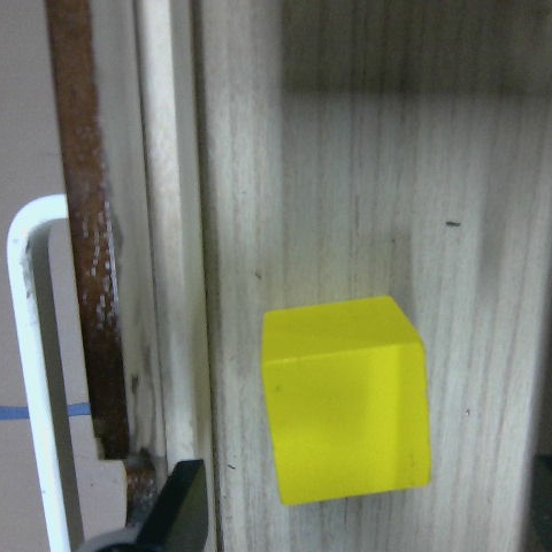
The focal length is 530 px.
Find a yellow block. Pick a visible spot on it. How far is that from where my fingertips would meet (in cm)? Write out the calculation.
Where the fingertips would meet: at (365, 469), depth ≈ 16.0 cm
Yellow block: at (342, 362), depth ≈ 15.8 cm
Ahead = object depth − fingertip depth = 15.8 − 16.0 = -0.2 cm
Right of the fingertips ≈ -0.7 cm
Down from the fingertips ≈ -3.2 cm
Total distance = √(ahead² + right² + down²) = √((-0.2)² + (-0.7)² + (-3.2)²) = 3.3 cm
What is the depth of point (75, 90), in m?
0.112
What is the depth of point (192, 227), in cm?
17.0
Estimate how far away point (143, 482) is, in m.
0.161
